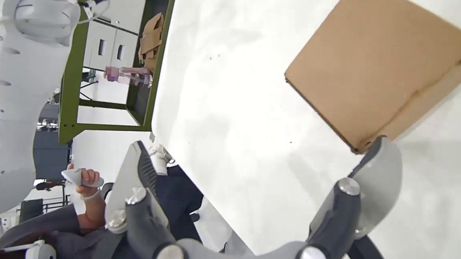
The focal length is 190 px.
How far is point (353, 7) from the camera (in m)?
0.119
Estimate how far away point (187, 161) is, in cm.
40.6
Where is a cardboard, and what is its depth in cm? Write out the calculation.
Pixel: (381, 61)
Opposite edges: (333, 129), (425, 10)
Apparent size = sqrt((425 - 333)**2 + (129 - 10)**2) = 150 px
True size ~ 8.4 cm
Depth = focal length * true size / apparent size = 190 * 8.4 / 150 = 10.6 cm
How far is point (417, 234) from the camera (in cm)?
15.5
